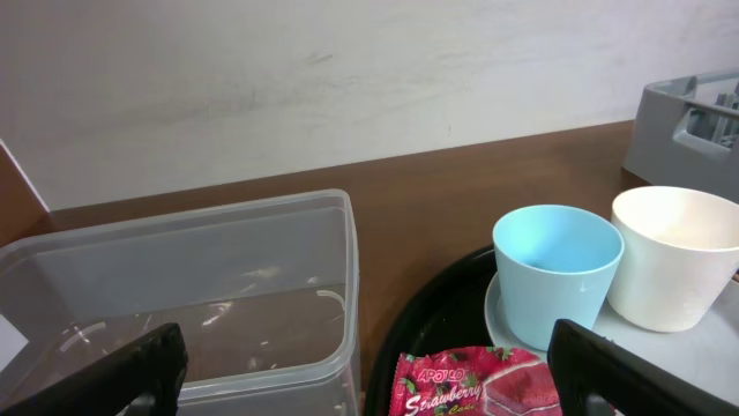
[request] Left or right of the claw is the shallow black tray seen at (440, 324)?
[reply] Right
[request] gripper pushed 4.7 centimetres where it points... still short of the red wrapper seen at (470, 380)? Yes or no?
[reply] Yes
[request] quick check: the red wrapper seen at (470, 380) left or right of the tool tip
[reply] Right
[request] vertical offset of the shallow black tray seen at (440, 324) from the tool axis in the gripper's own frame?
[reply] Down: 145 millimetres
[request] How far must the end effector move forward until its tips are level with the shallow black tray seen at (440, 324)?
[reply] Around 161 millimetres
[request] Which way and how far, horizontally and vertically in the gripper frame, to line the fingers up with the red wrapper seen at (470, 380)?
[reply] Right: 64 millimetres, then down: 130 millimetres
